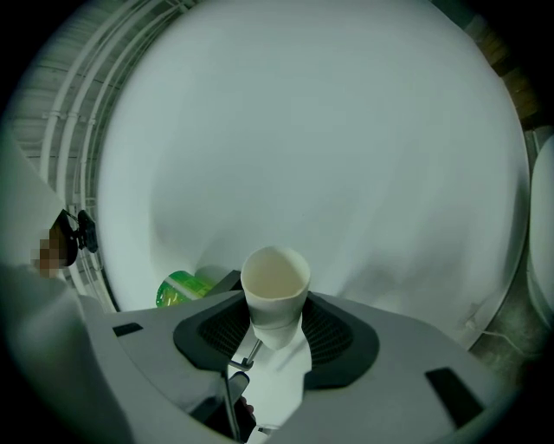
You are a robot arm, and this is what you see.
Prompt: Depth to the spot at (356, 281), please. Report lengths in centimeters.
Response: 16.6 centimeters

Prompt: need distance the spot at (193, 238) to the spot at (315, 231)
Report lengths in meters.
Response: 0.217 meters

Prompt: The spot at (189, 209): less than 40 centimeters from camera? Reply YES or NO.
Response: YES

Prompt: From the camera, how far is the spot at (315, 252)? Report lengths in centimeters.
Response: 17.5 centimeters

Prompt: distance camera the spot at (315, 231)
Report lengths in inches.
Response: 6.7 inches

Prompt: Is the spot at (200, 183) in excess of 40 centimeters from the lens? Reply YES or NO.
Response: NO

